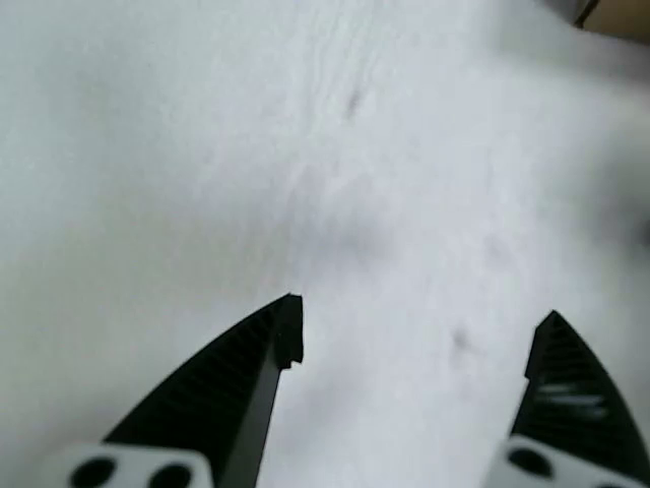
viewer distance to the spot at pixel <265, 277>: 189 mm
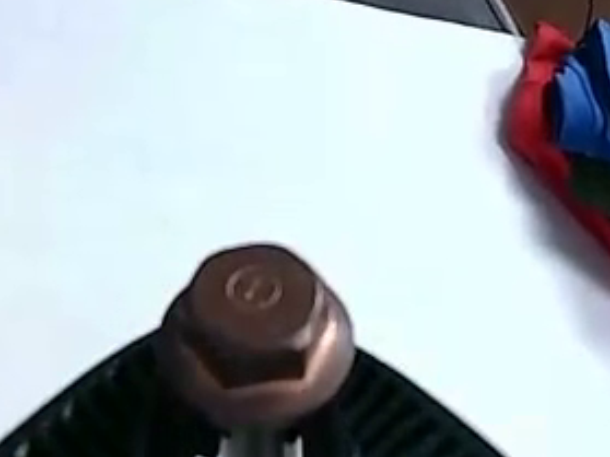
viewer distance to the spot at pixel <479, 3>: 2043 mm
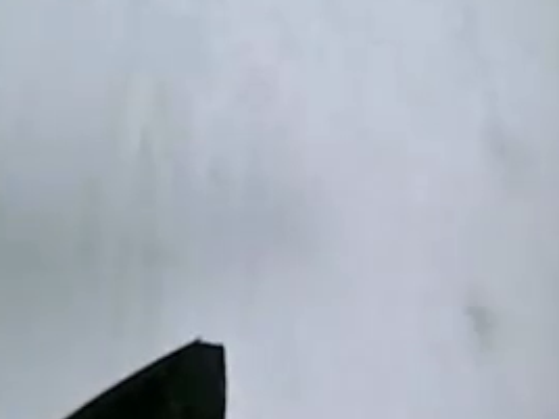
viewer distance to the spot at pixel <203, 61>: 228 mm
